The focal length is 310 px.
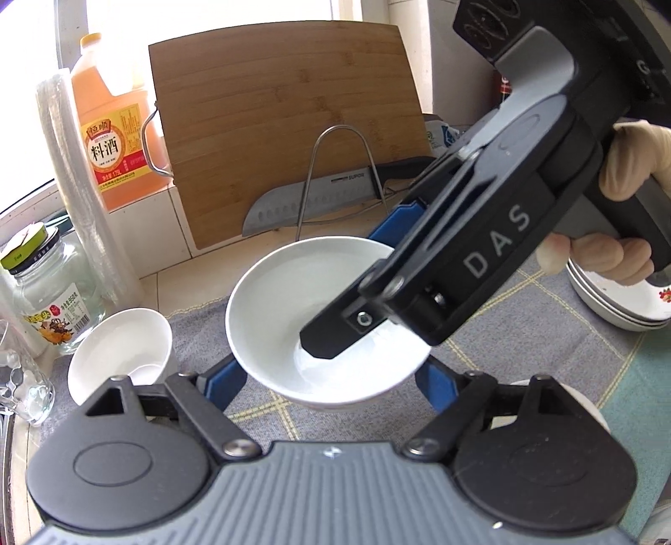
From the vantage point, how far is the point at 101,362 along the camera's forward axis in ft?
0.733

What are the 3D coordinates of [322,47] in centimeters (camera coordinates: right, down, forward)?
(-1.2, -29.8, 31.7)

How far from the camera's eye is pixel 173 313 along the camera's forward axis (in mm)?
316

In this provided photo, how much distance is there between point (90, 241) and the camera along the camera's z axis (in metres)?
0.270

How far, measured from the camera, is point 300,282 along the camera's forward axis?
189 millimetres

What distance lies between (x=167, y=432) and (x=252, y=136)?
12.81 inches

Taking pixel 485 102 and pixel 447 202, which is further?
pixel 485 102

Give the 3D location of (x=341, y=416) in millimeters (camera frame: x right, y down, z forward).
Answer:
(7, 100, 218)

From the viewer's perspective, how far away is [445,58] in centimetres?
41.2

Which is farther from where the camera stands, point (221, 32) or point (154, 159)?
point (154, 159)

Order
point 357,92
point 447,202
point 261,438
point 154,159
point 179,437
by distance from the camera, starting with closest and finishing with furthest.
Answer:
point 179,437
point 447,202
point 261,438
point 154,159
point 357,92

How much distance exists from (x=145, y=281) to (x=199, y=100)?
0.823 feet

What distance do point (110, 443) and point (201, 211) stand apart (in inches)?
11.72

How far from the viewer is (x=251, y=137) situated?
1.028 feet

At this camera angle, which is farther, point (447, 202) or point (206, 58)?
point (206, 58)

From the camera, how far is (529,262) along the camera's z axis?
1.120 ft

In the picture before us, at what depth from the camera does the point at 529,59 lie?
0.081m

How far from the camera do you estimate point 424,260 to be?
0.070 meters

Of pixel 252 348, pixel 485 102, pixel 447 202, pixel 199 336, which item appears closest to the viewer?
pixel 447 202

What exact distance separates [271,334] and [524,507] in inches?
5.85

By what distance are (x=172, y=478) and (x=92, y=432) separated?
27 mm

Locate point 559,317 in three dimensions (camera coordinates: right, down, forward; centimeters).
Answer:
(24.1, 3.8, 26.5)

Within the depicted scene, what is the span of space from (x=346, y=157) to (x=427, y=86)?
0.246 meters
